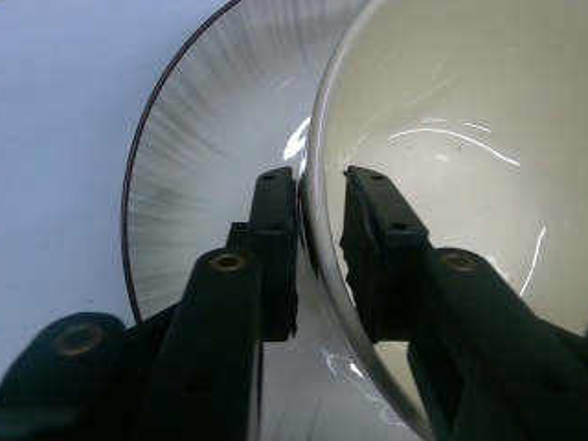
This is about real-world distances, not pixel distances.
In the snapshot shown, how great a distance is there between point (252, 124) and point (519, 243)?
0.331 ft

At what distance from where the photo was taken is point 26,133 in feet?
0.427

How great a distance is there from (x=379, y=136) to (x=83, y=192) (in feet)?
0.329

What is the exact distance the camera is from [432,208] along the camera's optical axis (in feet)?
0.463

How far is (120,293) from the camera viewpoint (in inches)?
5.04

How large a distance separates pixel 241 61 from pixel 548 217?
0.378 feet

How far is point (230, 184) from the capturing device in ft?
0.436

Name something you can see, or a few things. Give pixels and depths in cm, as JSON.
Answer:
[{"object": "plate", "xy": [206, 138], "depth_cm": 12.7}, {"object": "bowl", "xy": [498, 138], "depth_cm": 13.8}]

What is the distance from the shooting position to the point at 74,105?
0.444ft

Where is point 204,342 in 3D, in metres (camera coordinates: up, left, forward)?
(-0.016, 0.012, 0.053)

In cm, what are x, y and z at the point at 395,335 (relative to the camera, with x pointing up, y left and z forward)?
(-2.3, -2.0, 7.8)

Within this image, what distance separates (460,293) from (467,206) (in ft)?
0.292

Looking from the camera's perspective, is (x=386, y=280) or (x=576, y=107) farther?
(x=576, y=107)

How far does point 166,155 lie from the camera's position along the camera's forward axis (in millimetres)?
116

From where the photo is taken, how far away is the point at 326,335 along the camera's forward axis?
136mm

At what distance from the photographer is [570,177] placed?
0.128m

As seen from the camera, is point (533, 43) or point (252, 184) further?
point (252, 184)

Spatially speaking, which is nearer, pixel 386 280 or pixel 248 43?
pixel 386 280
